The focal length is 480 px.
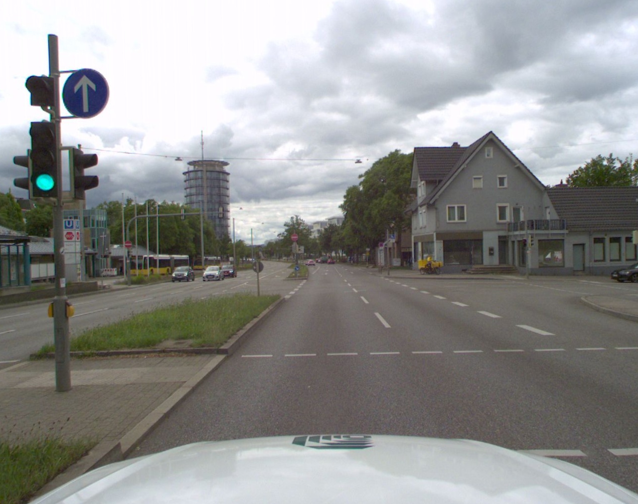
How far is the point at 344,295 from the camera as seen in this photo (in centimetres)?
2070

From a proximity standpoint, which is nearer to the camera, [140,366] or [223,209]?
[140,366]

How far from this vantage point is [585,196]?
3978cm

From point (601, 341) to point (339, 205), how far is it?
2124 inches

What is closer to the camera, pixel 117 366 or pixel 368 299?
pixel 117 366

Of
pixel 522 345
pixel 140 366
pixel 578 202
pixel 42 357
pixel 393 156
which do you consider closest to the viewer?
pixel 140 366

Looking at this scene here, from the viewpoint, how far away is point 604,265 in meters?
37.3

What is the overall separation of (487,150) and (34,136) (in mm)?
40851

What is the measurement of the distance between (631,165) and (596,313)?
40856 mm

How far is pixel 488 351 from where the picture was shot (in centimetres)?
792

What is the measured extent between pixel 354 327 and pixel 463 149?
131 ft

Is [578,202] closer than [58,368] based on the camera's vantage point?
No

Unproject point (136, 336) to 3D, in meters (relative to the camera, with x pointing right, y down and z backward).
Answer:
(-3.17, 1.46, -8.50)

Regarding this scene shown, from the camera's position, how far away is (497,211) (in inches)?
1633

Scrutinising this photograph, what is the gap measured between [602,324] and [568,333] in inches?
75.4

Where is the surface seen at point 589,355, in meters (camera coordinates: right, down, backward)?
(4.26, 1.60, -7.52)

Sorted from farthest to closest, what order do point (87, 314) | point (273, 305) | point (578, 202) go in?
point (578, 202) → point (87, 314) → point (273, 305)

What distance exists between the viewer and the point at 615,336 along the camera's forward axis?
911cm

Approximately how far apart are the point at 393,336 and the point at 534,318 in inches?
185

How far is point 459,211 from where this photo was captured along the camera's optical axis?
137 feet

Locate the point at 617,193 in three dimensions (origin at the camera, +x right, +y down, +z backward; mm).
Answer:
(25004, -4864, -39947)

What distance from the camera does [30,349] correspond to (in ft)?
30.2

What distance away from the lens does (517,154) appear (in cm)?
4081
